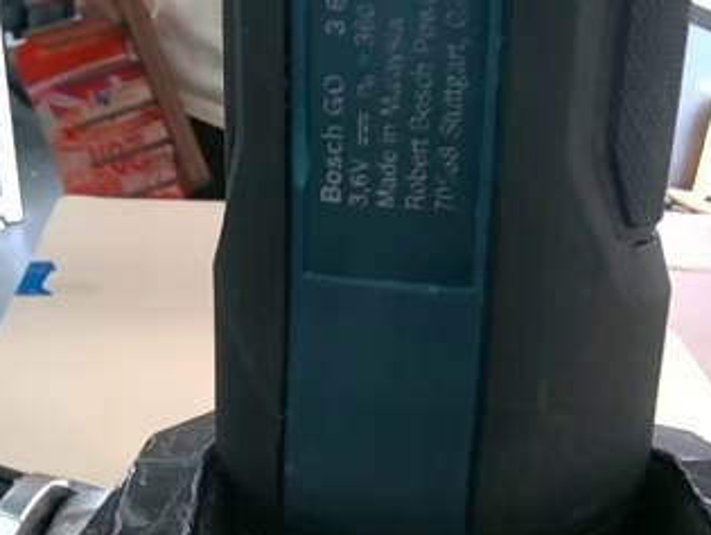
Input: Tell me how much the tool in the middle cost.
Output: Can't tell from the photo.
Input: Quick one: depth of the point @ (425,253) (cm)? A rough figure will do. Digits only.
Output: 6
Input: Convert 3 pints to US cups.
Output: 6 US cups, for US pints.
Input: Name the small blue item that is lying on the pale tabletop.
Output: A piece of blue tape.
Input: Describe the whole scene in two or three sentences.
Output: A black and dark teal Bosch power tool fills the middle of the view, with its printed label turned sideways. Dark, worn gripper fingers show at the lower edges. Behind it are a pale tabletop with a bit of blue on it and a red, slatted-looking object at the upper left.
